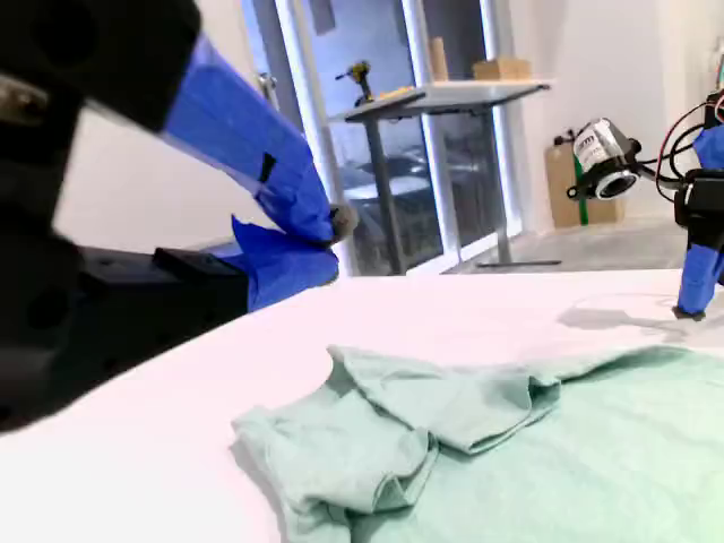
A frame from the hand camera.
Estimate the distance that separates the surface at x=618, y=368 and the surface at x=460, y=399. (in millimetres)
80 mm
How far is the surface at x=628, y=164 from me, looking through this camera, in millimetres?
236 mm
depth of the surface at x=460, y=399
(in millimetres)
226 mm
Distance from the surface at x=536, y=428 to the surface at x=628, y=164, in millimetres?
148 mm
